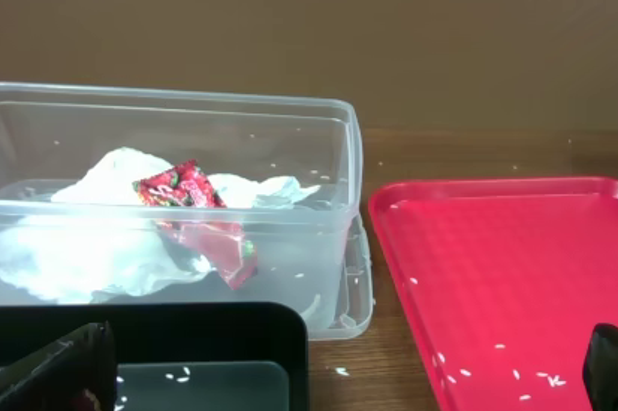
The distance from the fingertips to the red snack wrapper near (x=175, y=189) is three hundred thirty-three millimetres.
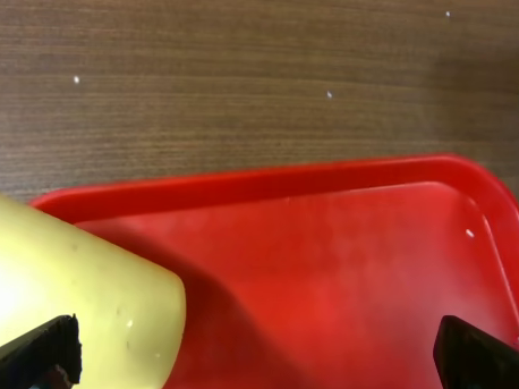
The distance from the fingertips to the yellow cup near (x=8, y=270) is seventy-five millimetres.
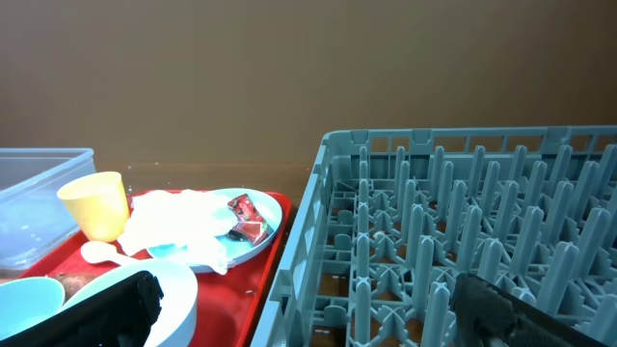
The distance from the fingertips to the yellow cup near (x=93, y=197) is four hundred eight millimetres.
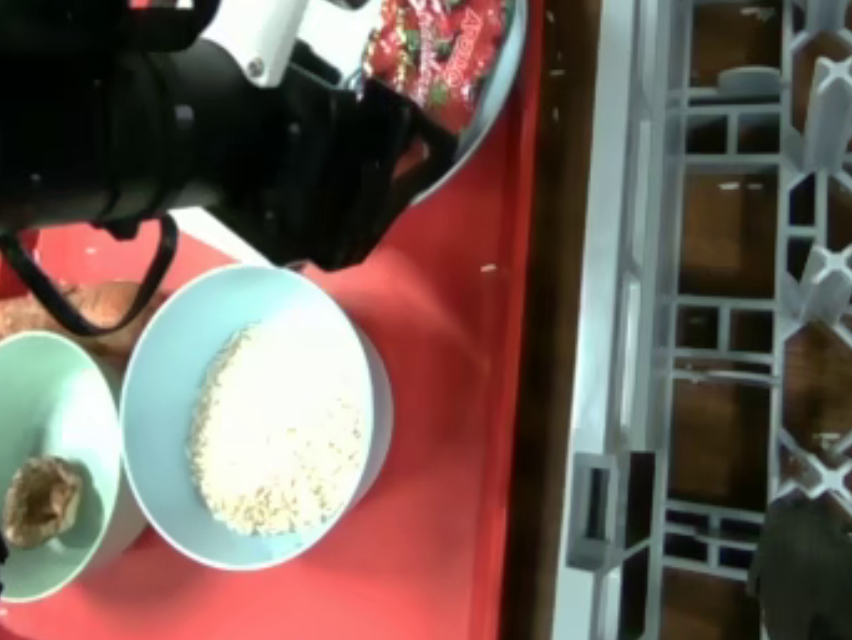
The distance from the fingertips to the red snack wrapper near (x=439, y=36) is two hundred eighty-six millimetres.
